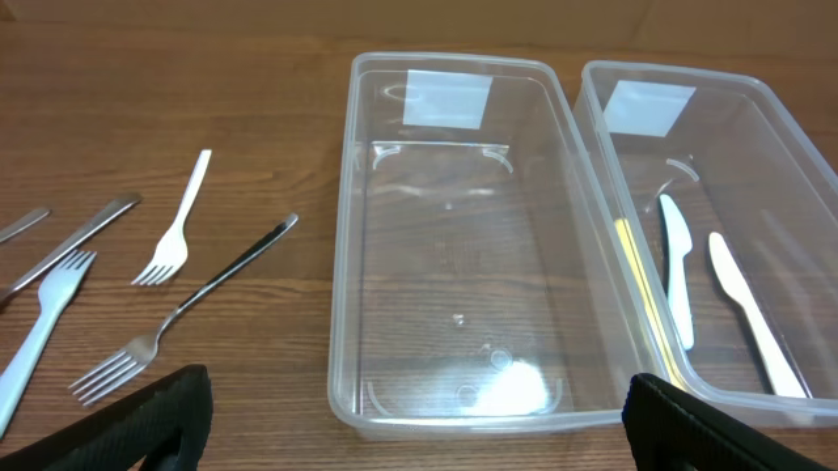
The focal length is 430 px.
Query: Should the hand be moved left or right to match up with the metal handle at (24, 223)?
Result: left
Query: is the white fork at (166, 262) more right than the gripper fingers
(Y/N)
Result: N
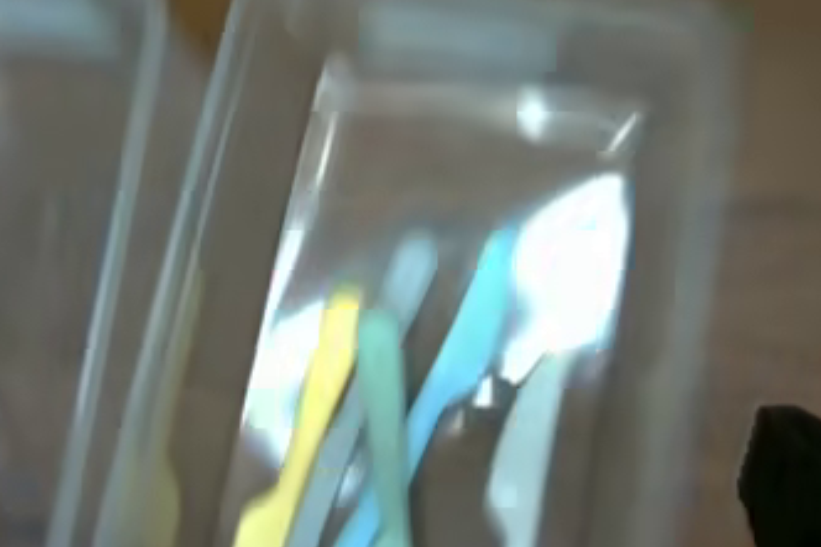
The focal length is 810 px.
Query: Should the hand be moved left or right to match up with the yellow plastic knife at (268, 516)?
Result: left
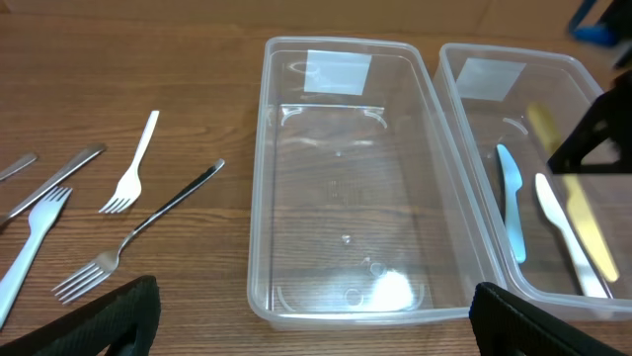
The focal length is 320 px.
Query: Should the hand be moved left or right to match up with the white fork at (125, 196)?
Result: left
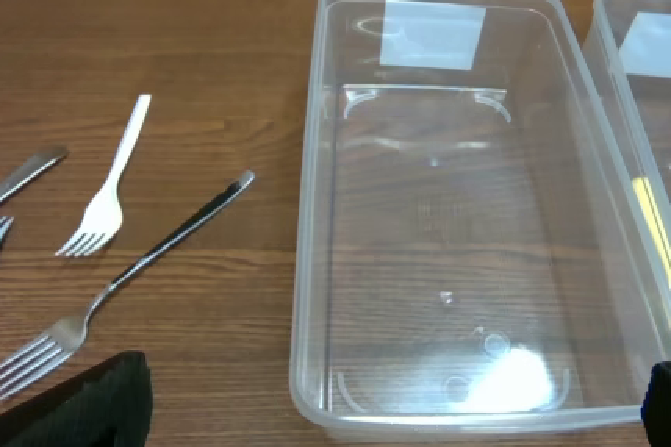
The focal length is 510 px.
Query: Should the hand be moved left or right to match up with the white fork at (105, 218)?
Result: left
